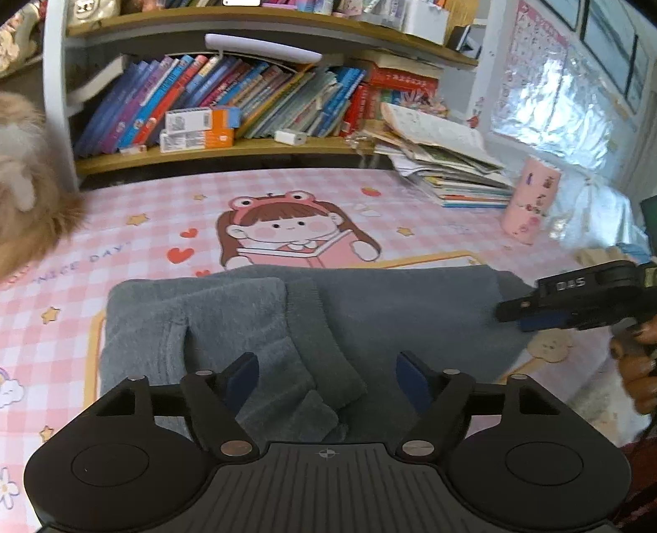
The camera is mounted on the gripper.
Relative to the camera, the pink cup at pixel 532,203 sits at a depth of 47 cm.
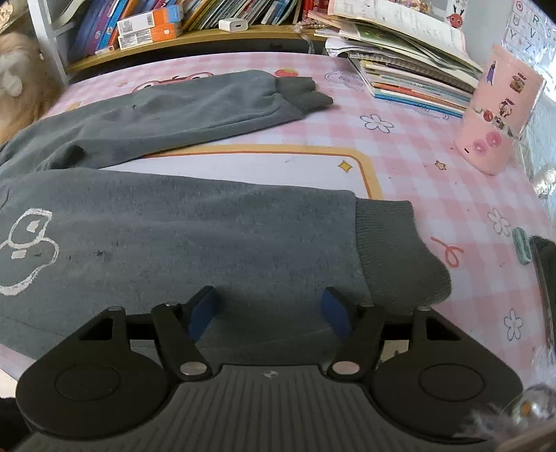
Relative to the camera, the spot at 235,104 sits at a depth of 27 cm.
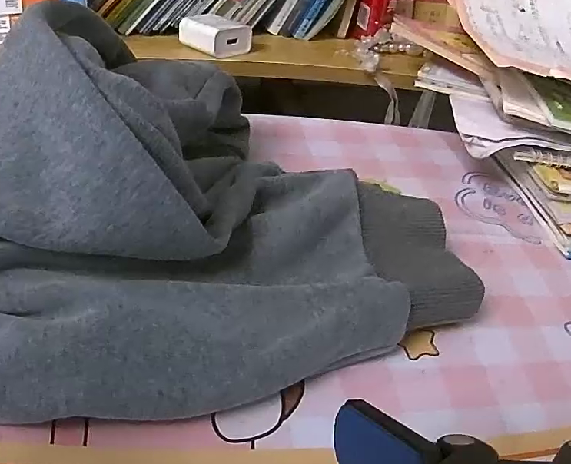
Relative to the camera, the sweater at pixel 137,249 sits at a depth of 22 cm.
